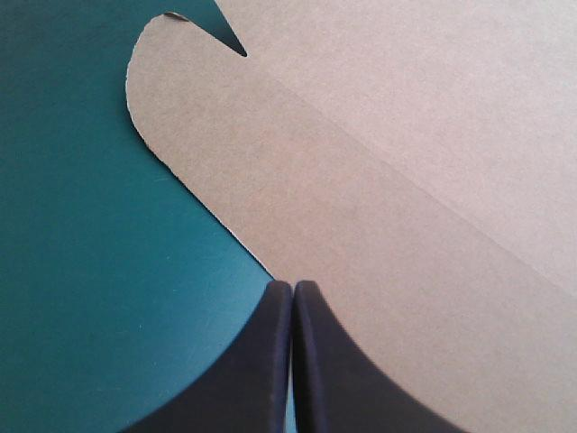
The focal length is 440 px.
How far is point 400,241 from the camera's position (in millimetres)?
278

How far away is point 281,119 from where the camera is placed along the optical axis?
341mm

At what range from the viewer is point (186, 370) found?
22.7 cm

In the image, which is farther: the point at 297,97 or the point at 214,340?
the point at 297,97

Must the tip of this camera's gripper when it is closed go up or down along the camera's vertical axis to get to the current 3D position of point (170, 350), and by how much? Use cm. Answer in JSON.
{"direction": "down", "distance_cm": 4.9}

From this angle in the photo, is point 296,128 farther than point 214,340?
Yes

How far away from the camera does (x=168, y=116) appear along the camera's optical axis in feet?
1.109

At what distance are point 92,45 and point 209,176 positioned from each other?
188 mm

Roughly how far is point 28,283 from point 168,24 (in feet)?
0.855

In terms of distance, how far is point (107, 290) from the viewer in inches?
9.93

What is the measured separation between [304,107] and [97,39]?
0.200m

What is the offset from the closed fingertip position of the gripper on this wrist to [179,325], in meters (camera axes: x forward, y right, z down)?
(0.119, -0.059, 0.038)

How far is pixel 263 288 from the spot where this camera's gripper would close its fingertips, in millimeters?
136

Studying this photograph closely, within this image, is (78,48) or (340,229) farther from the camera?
(78,48)

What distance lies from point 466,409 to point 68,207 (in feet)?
0.838

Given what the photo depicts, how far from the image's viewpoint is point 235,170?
1.008ft

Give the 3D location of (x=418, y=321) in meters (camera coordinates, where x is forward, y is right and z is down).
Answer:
(0.246, 0.072, 0.070)

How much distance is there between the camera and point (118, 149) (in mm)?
319

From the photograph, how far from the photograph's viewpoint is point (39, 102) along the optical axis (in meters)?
0.347

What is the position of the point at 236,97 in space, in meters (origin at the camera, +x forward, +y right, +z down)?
(0.353, -0.040, -0.077)

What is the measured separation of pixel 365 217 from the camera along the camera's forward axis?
28.8 centimetres

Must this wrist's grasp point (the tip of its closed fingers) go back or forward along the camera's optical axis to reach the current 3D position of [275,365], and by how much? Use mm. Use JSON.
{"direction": "back", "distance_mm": 44}

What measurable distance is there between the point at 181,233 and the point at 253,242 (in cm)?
4.6

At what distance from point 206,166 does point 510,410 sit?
226 mm

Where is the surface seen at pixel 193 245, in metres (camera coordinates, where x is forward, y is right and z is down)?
(0.272, -0.057, 0.031)
